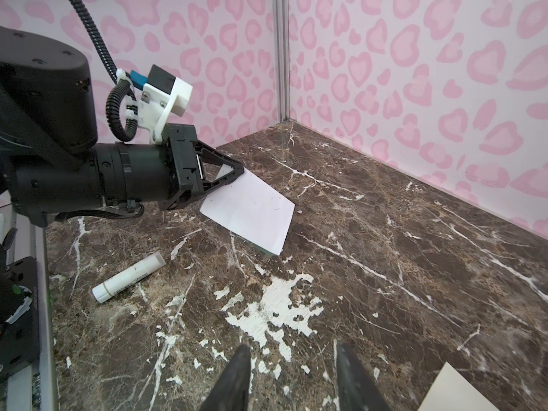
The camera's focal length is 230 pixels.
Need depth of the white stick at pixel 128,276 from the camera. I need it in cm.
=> About 37.6 centimetres
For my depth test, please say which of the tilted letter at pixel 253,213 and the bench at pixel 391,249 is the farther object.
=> The bench
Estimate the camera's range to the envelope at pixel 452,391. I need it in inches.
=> About 9.7 inches
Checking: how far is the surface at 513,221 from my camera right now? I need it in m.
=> About 0.425 metres
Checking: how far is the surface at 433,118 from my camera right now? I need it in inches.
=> About 19.3 inches
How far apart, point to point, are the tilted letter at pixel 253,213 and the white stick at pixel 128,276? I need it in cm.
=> About 22.4 centimetres
